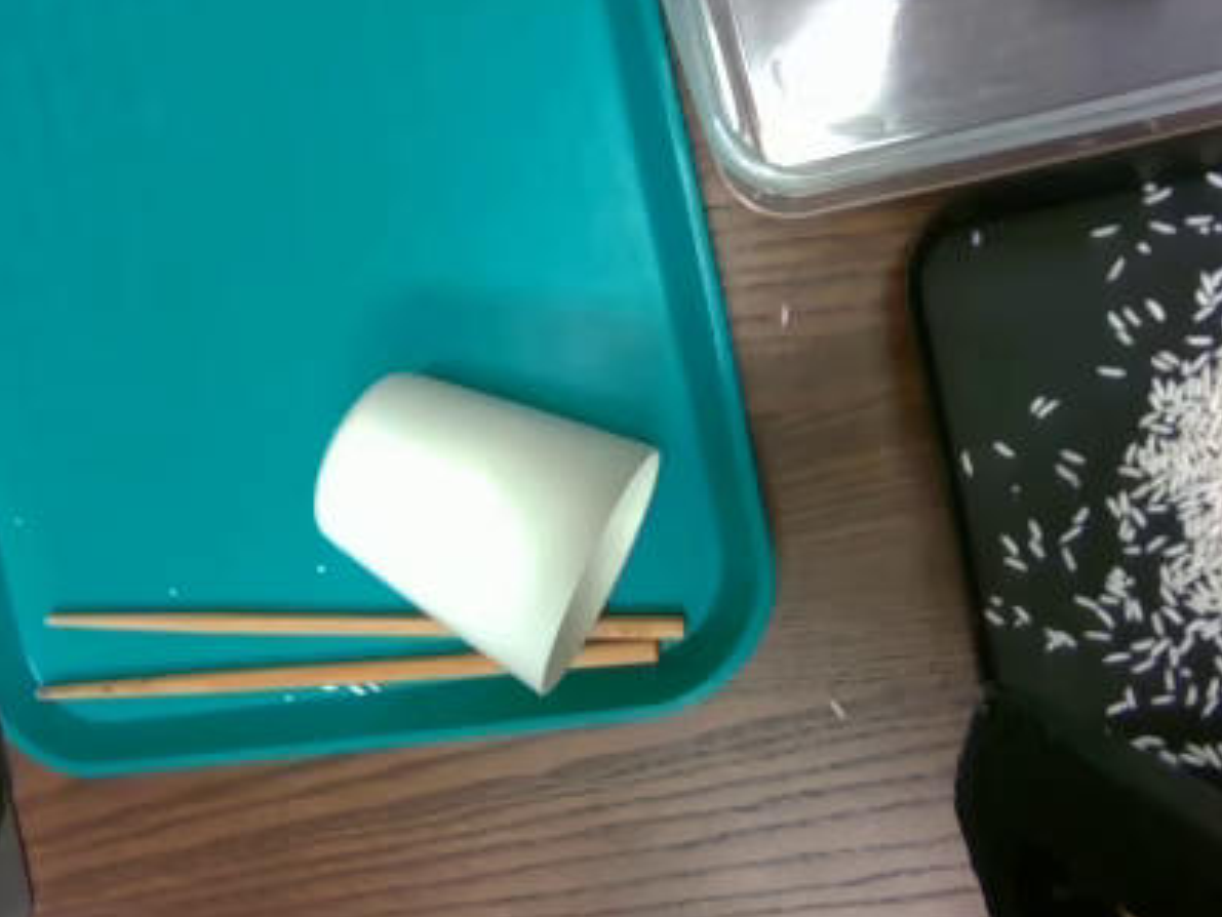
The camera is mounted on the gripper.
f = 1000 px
1. Considering the gripper fingers open to 0.04 m, is the white cup too wide to fit between them?
A) Yes
B) No
A)
2. camera frame: the location of the white cup at column 481, row 500 relative to the chopstick at column 604, row 653, as left/right, up/down, forward/back distances?
A) left by 0.04 m / down by 0.06 m / back by 0.05 m
B) right by 0.04 m / down by 0.06 m / back by 0.05 m
C) left by 0.04 m / up by 0.06 m / back by 0.05 m
D) right by 0.04 m / up by 0.06 m / back by 0.05 m
C)
